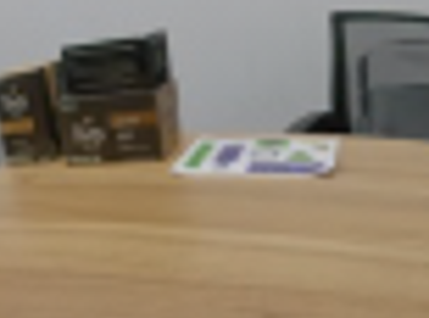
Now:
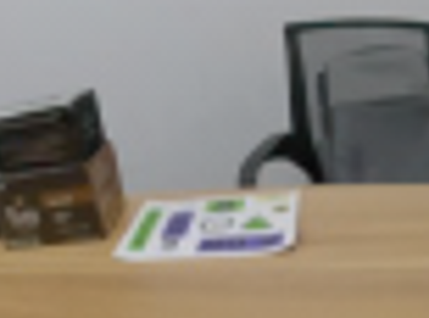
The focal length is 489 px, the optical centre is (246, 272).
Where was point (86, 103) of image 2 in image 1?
[159, 40]
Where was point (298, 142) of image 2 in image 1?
[336, 119]
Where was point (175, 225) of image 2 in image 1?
[227, 154]
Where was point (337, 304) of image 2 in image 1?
[369, 212]
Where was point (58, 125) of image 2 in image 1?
[133, 54]
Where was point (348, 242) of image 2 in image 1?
[380, 174]
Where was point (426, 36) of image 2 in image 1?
out of view
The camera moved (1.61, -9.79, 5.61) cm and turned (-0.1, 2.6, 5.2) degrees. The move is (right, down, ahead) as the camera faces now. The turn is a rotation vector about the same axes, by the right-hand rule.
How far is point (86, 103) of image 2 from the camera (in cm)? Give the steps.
In image 1: (159, 40)
Lens distortion: too large to triangulate
Depth by eye ≈ 51.9 cm
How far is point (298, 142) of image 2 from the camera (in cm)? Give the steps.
In image 1: (336, 119)
Lens distortion: too large to triangulate
Depth by eye ≈ 121.2 cm
